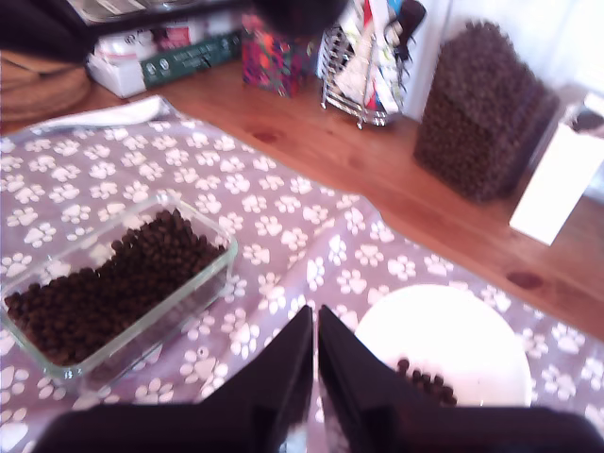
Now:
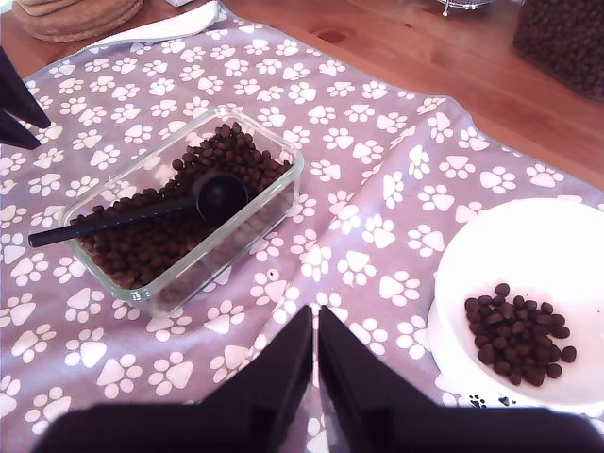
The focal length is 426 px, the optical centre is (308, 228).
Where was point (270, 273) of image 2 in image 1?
[200, 351]
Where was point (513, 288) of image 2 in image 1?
[412, 363]
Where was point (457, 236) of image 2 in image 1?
[368, 313]
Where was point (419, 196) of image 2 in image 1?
[338, 280]
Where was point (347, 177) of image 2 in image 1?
[276, 261]
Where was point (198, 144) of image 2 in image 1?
[139, 227]
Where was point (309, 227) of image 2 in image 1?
[239, 307]
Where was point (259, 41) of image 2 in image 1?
[199, 135]
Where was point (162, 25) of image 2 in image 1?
[106, 113]
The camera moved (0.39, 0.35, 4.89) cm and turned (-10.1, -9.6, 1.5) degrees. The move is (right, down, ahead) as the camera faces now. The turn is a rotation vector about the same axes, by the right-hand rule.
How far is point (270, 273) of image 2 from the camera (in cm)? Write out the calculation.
Match in image 1: (200, 351)
Lens distortion: small
Without the rotation = (200, 351) rotated by (10.1, 9.6, -1.5) degrees = (278, 272)
Disparity in x = 278 - 270 = 8 px, too small to triangulate
Estimated depth ≈ 36.5 cm
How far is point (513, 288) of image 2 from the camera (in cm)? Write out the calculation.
Match in image 1: (412, 363)
Lens distortion: small
Without the rotation = (412, 363) rotated by (10.1, 9.6, -1.5) degrees = (489, 285)
Disparity in x = 489 - 513 = -24 px
Pixels from centre = 489 - 308 = 181 px
Depth = (focal length × move right - pixels from centre × move ahead) / disparity = (426 × 0.39 - 181 × 4.89) / (-24) = (166.14 - 885.09) / (-24) = -718.95 / (-24) = 30.0 cm
